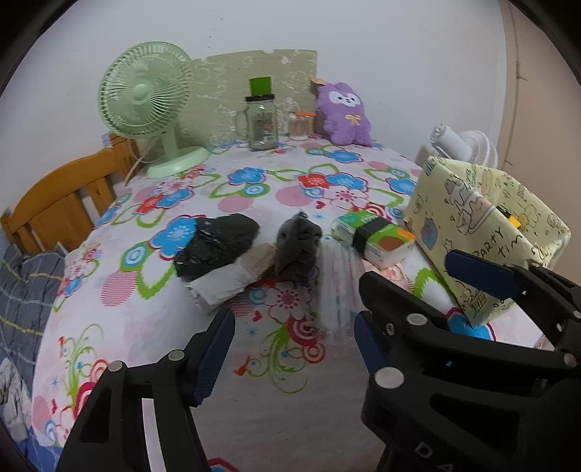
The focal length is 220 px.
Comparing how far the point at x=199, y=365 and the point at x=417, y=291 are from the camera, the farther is the point at x=417, y=291.
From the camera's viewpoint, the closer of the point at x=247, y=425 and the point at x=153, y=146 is the point at x=247, y=425.
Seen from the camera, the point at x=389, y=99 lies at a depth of 57.5 cm.
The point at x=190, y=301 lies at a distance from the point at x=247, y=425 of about 12.1 cm.
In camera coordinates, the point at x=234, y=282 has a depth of 18.5 cm.
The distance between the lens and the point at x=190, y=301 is 18.8 cm.
